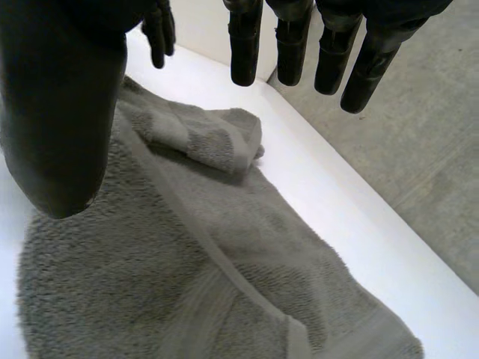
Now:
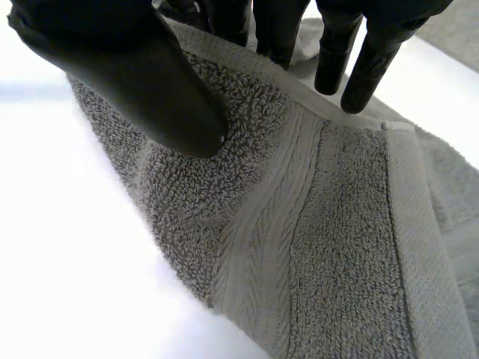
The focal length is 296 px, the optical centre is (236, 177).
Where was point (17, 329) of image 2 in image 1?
out of view
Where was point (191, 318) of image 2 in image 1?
out of view
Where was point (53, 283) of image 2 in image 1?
out of view
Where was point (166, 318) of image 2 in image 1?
out of view
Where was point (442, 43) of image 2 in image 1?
[338, 146]
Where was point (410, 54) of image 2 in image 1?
[314, 151]
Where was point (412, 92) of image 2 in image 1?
[313, 188]
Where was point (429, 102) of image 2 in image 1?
[325, 199]
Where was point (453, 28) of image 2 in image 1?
[346, 137]
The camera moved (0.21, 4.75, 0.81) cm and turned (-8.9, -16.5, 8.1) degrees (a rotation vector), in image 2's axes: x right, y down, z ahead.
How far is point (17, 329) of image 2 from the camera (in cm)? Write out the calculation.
In image 1: out of view, so can't triangulate
Depth: about 22.0 cm
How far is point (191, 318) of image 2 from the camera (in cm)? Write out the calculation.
In image 1: out of view, so can't triangulate
Depth: about 22.8 cm
